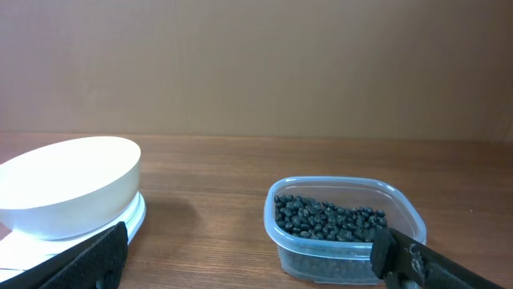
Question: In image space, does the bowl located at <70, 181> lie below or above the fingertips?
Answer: above

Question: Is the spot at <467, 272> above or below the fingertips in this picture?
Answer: below

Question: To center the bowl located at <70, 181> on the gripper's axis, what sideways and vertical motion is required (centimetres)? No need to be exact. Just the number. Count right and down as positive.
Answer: -27, 14

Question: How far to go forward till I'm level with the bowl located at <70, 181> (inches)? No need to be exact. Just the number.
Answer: 10

